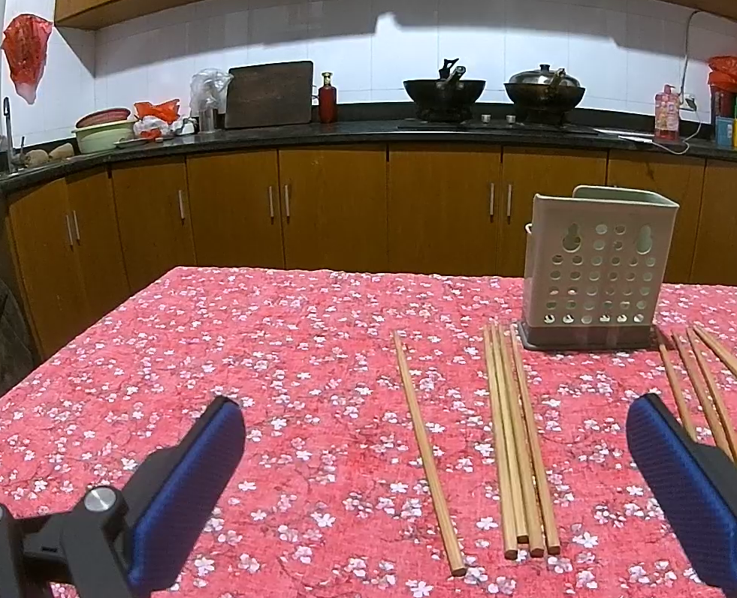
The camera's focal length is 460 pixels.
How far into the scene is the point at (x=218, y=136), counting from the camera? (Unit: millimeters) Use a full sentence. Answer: Looking through the camera, the point at (x=218, y=136) is about 1711 millimeters away.
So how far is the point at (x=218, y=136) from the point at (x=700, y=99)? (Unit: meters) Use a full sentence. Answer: Measured in 3D, the distance from the point at (x=218, y=136) to the point at (x=700, y=99) is 2.227 meters.
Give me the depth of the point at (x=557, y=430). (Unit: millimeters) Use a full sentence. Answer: The z-distance from the camera to the point at (x=557, y=430) is 296 millimeters.
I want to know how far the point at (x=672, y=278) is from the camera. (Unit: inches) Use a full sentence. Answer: The range from the camera to the point at (x=672, y=278) is 58.4 inches.
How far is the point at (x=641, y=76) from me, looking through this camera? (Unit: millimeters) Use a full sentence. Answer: The estimated depth of the point at (x=641, y=76) from the camera is 1678 millimeters.
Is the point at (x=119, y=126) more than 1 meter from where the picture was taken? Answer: yep
